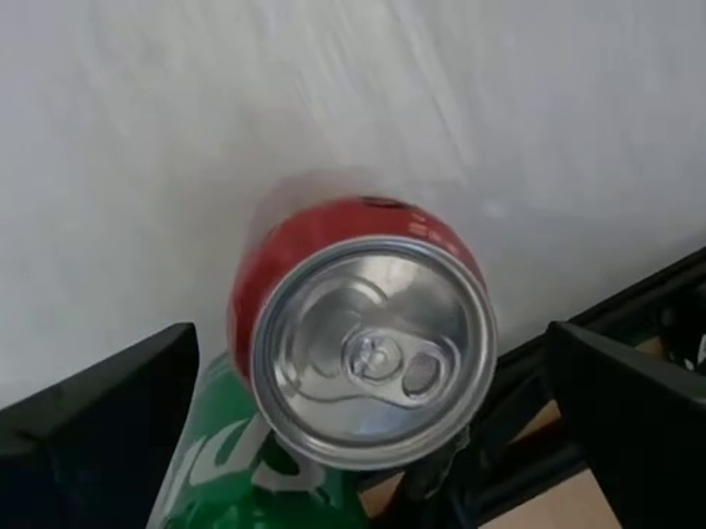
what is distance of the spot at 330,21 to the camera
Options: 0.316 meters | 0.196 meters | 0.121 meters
0.196 meters
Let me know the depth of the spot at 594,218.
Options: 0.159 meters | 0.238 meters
0.238 meters
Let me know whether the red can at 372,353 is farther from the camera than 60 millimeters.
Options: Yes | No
Yes
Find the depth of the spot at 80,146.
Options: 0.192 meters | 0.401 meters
0.192 meters
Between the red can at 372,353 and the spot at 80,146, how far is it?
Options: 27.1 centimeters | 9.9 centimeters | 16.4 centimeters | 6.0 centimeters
16.4 centimeters
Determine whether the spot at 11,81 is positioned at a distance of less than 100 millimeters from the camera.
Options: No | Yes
No
